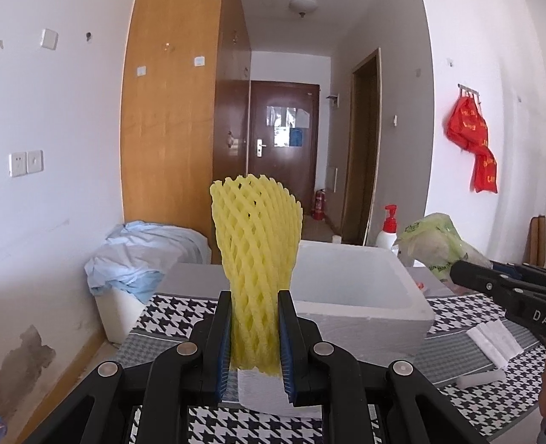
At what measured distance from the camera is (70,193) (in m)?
0.94

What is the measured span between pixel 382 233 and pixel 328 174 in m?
3.44

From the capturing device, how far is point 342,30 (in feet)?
8.04

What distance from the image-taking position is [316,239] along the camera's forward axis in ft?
10.17

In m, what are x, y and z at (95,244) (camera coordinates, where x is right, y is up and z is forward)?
(-0.939, -0.114, 1.165)

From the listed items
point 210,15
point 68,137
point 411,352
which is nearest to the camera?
point 411,352

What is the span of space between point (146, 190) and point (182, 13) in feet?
3.74

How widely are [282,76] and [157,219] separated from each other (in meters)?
3.10

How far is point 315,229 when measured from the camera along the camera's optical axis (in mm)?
3464

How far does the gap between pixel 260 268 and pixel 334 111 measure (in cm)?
377.0

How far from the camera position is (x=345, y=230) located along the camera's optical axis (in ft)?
9.88

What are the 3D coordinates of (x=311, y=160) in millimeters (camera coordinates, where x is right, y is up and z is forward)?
(588, 930, 3897)

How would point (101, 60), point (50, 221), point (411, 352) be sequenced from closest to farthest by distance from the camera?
1. point (411, 352)
2. point (50, 221)
3. point (101, 60)

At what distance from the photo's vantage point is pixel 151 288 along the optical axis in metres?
1.06

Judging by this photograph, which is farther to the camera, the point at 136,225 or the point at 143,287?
the point at 136,225

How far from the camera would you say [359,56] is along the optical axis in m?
2.32

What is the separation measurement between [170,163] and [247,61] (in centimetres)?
223.9

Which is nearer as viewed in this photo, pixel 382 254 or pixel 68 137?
pixel 382 254

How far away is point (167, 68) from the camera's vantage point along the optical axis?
1.24 metres

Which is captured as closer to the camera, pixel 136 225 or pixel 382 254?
pixel 382 254

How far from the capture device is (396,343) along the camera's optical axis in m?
0.20

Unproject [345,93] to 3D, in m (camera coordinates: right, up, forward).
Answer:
(0.917, 1.592, 2.899)

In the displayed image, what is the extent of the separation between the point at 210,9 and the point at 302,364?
172.8 centimetres
